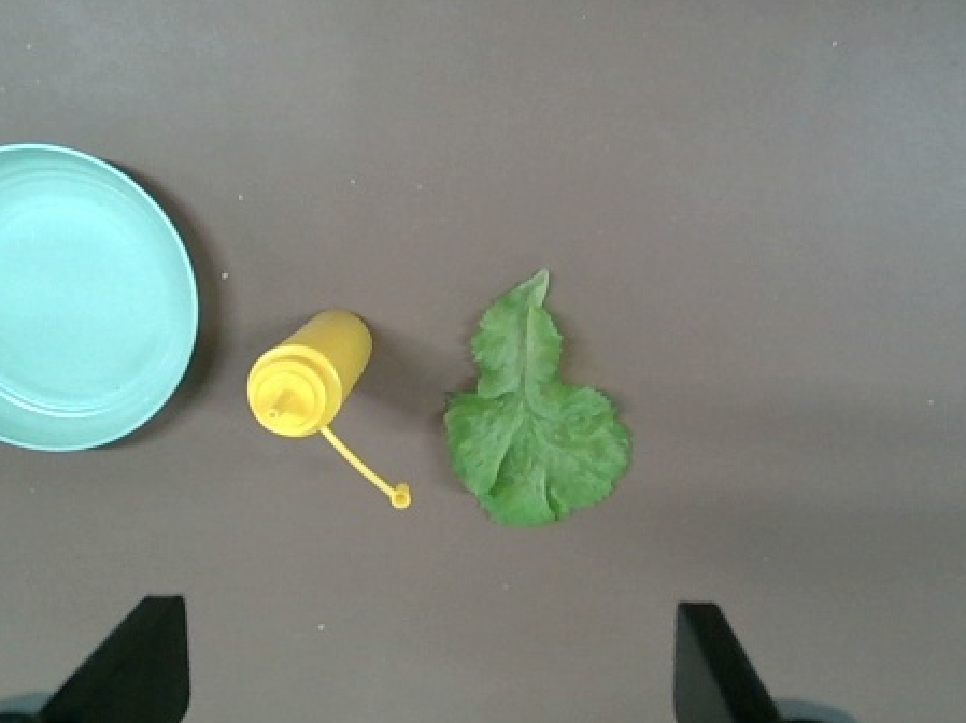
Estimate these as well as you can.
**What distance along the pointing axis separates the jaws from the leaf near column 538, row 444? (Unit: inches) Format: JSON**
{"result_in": 15.1}

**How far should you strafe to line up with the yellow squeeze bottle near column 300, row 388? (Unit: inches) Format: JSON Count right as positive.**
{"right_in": -3.2}

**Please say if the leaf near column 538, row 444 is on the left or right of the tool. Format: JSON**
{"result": "right"}

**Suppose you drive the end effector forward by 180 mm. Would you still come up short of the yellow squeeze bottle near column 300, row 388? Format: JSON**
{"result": true}

